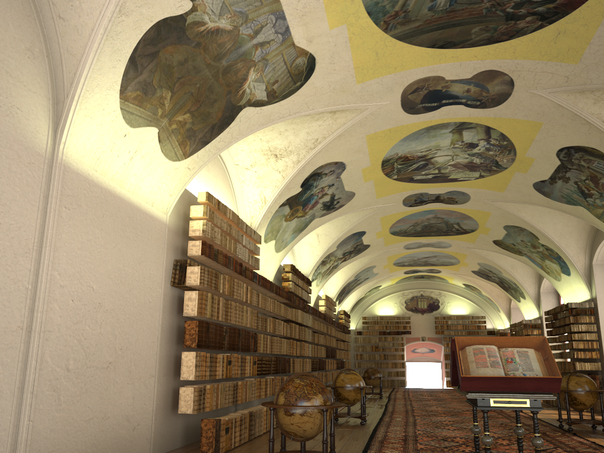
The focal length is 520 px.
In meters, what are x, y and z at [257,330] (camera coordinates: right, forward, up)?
(-1.15, 13.52, -2.41)

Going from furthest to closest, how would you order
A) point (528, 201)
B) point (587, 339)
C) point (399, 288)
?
point (399, 288) → point (587, 339) → point (528, 201)

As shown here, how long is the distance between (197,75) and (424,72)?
16.4ft

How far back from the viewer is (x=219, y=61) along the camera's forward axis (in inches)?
326

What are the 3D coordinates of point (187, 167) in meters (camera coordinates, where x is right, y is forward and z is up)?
(-2.10, 9.59, 1.28)

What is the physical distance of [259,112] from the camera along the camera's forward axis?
1017 cm

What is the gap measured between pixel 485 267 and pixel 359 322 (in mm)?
11994

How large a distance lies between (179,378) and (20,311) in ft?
15.1

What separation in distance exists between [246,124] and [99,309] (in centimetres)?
466

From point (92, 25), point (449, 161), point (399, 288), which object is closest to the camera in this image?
point (92, 25)

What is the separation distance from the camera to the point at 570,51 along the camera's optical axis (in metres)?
9.71

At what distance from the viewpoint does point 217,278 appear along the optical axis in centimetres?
1046

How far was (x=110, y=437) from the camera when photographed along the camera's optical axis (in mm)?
7483

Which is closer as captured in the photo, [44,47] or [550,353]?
[44,47]

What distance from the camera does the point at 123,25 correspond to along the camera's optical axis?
6561 millimetres

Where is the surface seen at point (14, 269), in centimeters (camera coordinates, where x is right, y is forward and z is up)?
(-323, 587, -36)

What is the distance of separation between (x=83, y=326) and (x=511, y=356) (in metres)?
5.78

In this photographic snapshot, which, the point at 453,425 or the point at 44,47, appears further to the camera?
the point at 453,425

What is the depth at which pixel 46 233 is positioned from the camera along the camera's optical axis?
20.8 ft

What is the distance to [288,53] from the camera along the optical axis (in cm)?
907

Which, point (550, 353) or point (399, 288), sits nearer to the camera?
point (550, 353)

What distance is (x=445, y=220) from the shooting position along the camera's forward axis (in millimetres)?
22124

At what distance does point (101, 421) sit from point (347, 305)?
29.9 m
